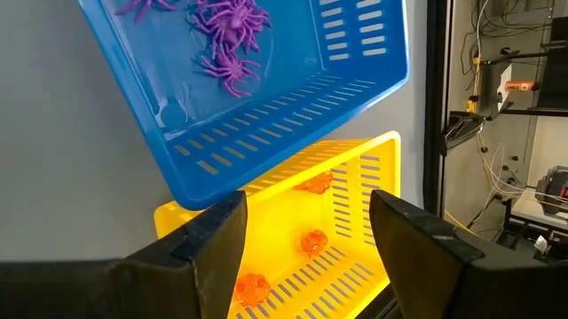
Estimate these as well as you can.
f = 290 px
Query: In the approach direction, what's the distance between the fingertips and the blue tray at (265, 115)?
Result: about 58 mm
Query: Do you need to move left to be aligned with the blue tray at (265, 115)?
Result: yes
